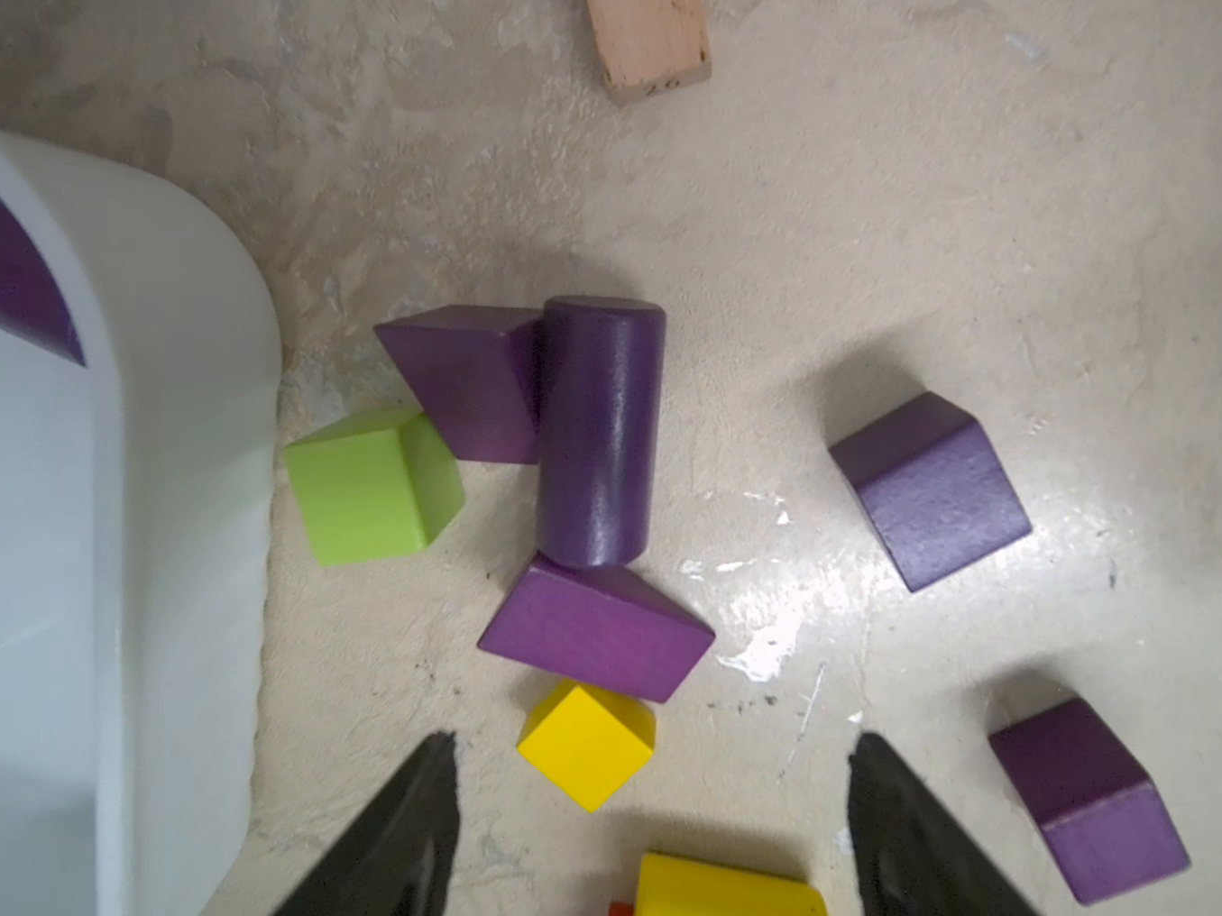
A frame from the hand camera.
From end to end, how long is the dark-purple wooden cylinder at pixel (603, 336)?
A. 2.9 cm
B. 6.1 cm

B. 6.1 cm

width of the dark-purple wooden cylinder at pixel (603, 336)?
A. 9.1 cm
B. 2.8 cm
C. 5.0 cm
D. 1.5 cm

B. 2.8 cm

